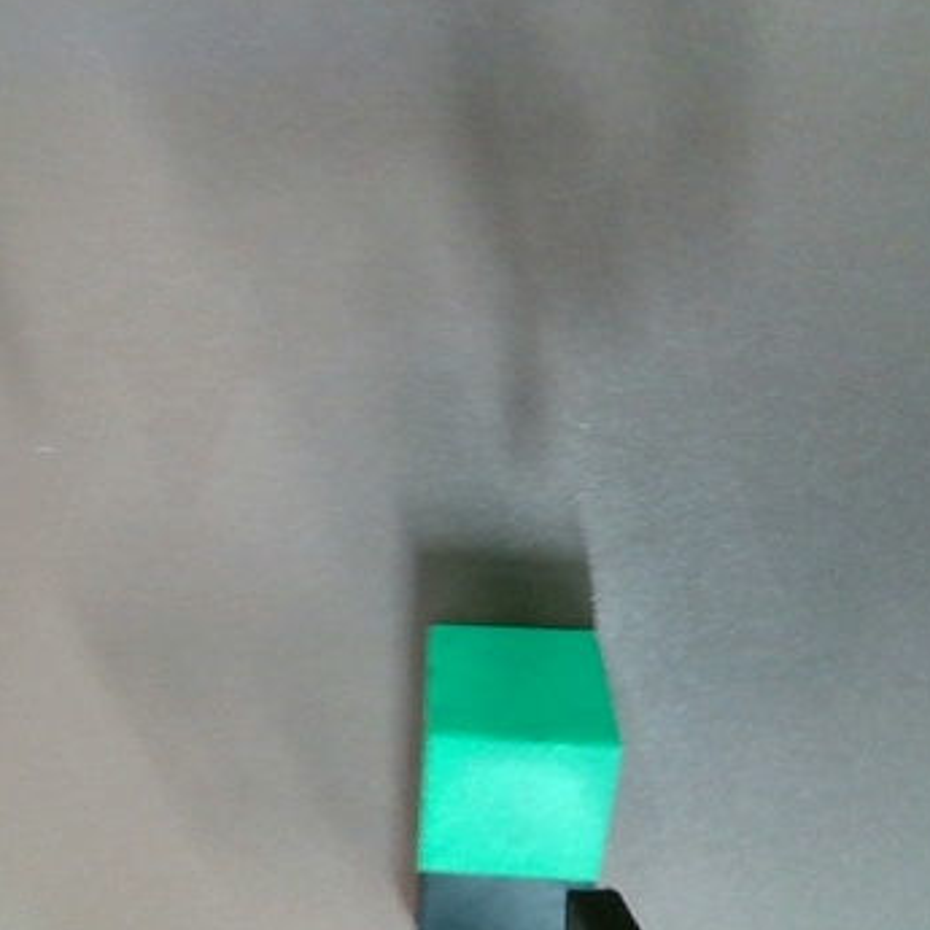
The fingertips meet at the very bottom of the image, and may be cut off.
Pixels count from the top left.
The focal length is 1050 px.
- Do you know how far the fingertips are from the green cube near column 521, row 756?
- 5.3 cm
